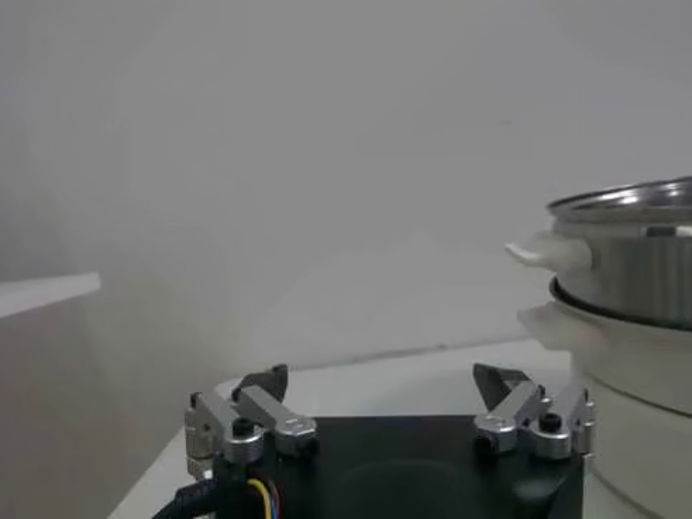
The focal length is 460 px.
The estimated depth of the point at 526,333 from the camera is 0.697 meters.
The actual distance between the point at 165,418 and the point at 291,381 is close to 0.247 meters.
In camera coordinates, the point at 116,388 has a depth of 0.756 meters.
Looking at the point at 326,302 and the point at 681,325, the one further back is the point at 326,302.
